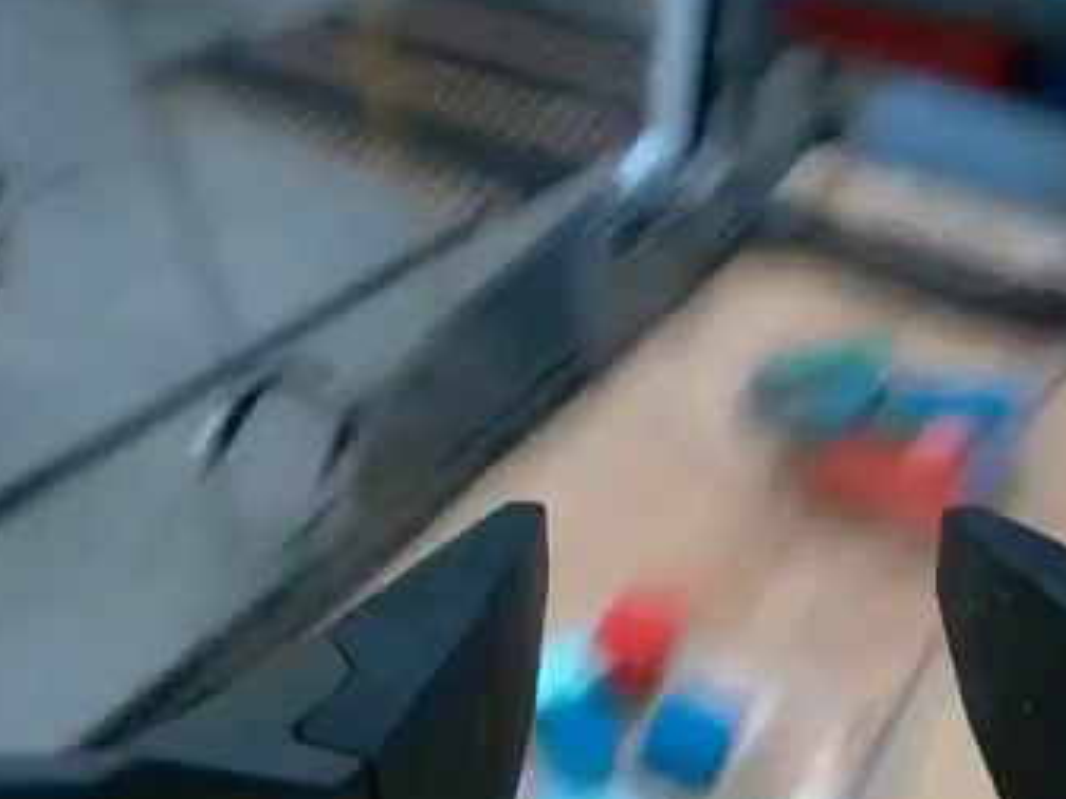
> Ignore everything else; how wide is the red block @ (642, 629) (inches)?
1.3 inches
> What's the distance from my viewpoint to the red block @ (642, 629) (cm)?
42.9 centimeters
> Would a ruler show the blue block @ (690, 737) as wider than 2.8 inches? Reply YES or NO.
NO
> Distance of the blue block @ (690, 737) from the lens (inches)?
15.5 inches
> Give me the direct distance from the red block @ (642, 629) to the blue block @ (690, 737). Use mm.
52 millimeters
